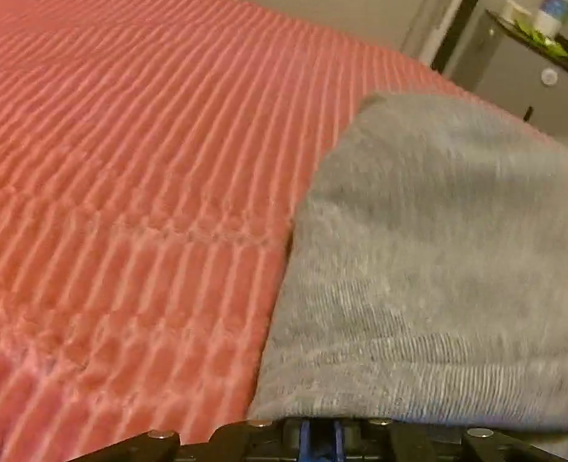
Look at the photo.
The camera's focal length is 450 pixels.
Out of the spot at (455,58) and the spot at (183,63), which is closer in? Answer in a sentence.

Out of the spot at (455,58) and the spot at (183,63), closest to the camera is the spot at (183,63).

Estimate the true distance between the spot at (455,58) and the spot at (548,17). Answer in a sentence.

Taking depth into account, the spot at (455,58) and the spot at (548,17) are 47.9cm apart.

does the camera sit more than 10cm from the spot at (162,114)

Yes.

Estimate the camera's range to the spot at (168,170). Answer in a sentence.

The z-distance from the camera to the spot at (168,170) is 29.6cm.

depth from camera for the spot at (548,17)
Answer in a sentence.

The estimated depth of the spot at (548,17) from the camera is 150.7cm.

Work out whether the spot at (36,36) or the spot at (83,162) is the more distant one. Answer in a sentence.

Of the pair the spot at (36,36) and the spot at (83,162), the one farther out is the spot at (36,36).

